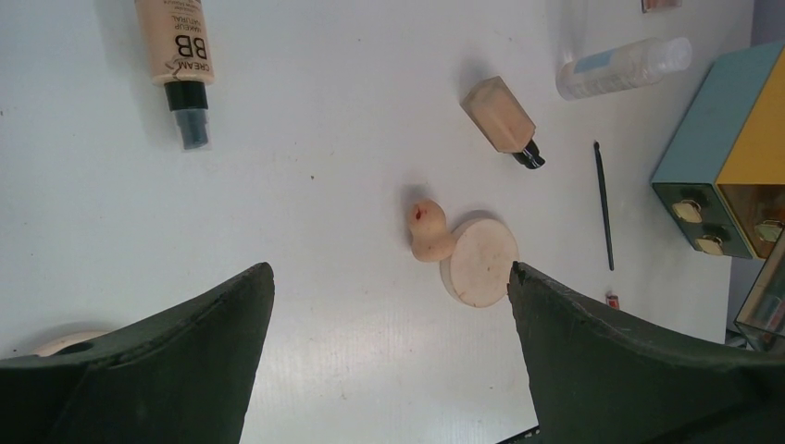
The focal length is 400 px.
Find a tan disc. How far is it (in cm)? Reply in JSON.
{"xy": [475, 270], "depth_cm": 38.3}
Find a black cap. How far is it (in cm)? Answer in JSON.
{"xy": [527, 157], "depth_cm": 38.7}
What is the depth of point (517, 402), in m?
0.447
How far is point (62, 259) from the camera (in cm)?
24.5
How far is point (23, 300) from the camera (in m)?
0.238
